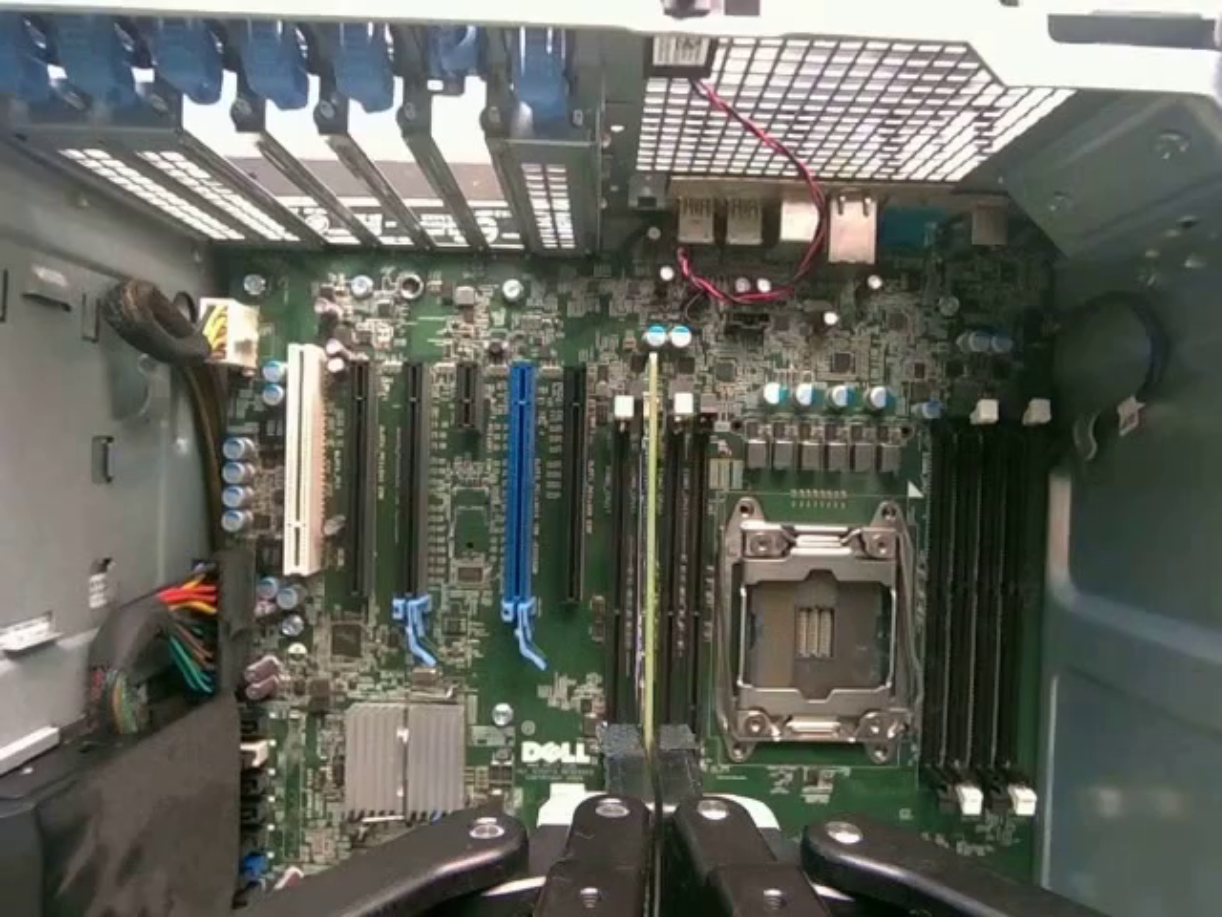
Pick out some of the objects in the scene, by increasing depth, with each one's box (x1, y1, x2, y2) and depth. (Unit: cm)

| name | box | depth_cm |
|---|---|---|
| blue plastic clip | [231, 21, 309, 111] | 16.7 |
| blue plastic clip | [141, 19, 223, 105] | 16.9 |
| blue plastic clip | [50, 13, 137, 107] | 17.1 |
| blue plastic clip | [512, 29, 569, 126] | 17.1 |
| red black wire | [676, 80, 827, 306] | 18.4 |
| multicolored cable bundle | [158, 573, 218, 693] | 25.7 |
| white expansion slot | [283, 344, 327, 575] | 27.7 |
| blue plastic clip | [391, 594, 437, 667] | 27.7 |
| black memory slot | [346, 359, 378, 598] | 28.3 |
| black memory slot | [397, 361, 428, 598] | 28.3 |
| blue expansion slot | [500, 363, 546, 671] | 28.3 |
| black memory slot | [561, 365, 588, 604] | 28.6 |
| black memory slot | [678, 415, 710, 737] | 29.0 |
| black memory slot | [657, 420, 687, 724] | 29.0 |
| black memory slot | [947, 430, 983, 774] | 29.0 |
| black memory slot | [605, 424, 636, 722] | 29.1 |
| black memory slot | [920, 424, 957, 779] | 29.1 |
| green motherboard | [225, 216, 1052, 875] | 29.2 |
| black memory slot | [970, 428, 1014, 785] | 29.2 |

